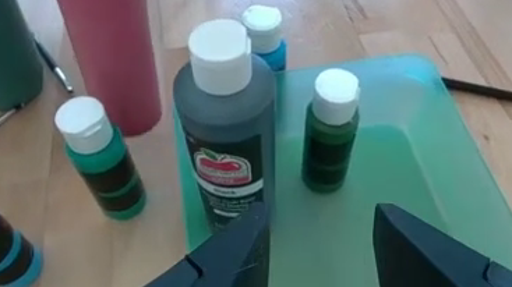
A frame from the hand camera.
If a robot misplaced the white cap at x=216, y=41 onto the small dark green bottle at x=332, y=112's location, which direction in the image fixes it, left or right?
left

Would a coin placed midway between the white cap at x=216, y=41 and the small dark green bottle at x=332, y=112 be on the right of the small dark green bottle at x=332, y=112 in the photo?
no

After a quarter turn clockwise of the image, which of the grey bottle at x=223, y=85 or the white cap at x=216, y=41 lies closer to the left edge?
the grey bottle

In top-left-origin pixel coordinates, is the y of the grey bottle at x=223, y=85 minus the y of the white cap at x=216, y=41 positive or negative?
positive

